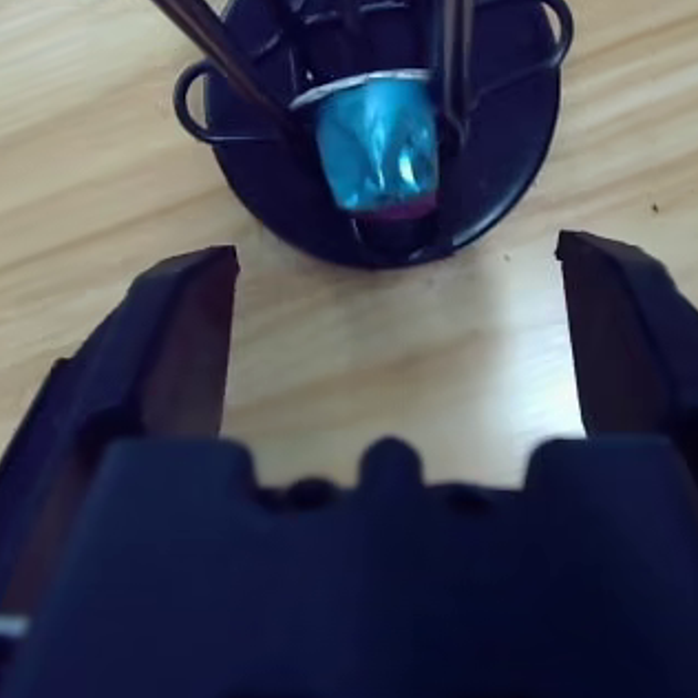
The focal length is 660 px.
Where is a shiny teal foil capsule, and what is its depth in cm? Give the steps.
Location: (376, 120)
Opposite edges: (323, 163), (436, 134)
Size in pixels = √((436 − 323)² + (163 − 134)²) = 117 px
Physical size ≈ 2.6 cm
Distance from the camera = focal length × physical size / size in pixels = 660 × 2.6 / 117 = 14.7 cm
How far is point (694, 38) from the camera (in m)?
0.206
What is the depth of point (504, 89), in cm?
20.0
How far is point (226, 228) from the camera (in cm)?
21.7
